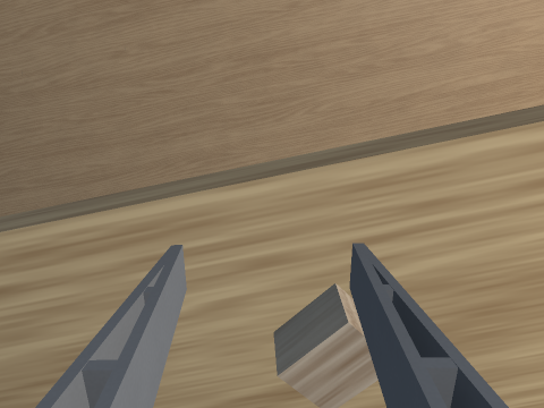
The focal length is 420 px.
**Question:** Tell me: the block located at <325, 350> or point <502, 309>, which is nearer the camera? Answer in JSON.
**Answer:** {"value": "block located at <325, 350>"}

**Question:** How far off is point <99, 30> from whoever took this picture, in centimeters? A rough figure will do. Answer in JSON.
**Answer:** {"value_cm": 96}

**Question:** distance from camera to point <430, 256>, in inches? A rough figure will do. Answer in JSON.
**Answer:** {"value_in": 10}

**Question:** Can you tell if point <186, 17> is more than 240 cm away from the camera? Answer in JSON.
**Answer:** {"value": false}

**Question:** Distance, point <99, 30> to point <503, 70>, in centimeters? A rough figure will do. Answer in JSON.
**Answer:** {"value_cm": 97}

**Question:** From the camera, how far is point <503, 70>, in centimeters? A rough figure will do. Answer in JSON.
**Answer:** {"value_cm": 106}

